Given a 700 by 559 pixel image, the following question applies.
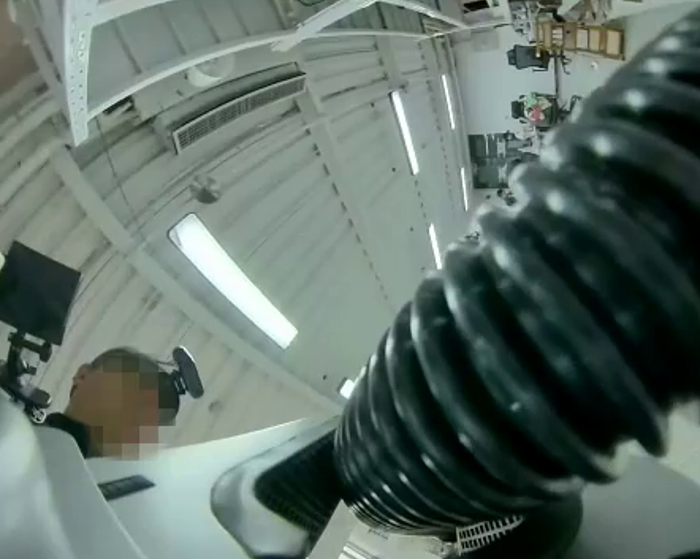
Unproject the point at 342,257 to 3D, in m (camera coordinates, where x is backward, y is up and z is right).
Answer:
(-3.060, 0.280, -0.093)

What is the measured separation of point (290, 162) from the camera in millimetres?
2305

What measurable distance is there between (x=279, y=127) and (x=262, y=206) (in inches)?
31.61

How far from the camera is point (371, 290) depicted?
3606 millimetres

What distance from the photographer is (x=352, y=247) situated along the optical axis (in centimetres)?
318.0

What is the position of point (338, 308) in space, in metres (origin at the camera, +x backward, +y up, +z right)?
(-3.058, -0.360, -0.156)

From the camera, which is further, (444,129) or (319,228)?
(444,129)

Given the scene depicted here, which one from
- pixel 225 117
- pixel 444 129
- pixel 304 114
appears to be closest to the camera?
pixel 225 117

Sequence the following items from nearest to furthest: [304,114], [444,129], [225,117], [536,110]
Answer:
1. [225,117]
2. [304,114]
3. [536,110]
4. [444,129]

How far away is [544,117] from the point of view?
2896 mm

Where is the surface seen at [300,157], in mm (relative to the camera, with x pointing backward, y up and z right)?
(-2383, 1248, -538)

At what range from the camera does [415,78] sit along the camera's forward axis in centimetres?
393.2

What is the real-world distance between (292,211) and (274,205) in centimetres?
21.1

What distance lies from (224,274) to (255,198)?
2.877ft

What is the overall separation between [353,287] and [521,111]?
437.4cm

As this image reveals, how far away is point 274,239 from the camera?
2285mm

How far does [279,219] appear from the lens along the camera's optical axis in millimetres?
2301

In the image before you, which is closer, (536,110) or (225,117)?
(225,117)

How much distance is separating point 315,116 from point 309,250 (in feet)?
4.572

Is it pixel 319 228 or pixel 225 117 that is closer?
pixel 225 117

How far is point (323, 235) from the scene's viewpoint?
2.764 metres

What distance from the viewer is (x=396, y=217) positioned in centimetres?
400.3

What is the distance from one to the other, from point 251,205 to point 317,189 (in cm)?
83.0
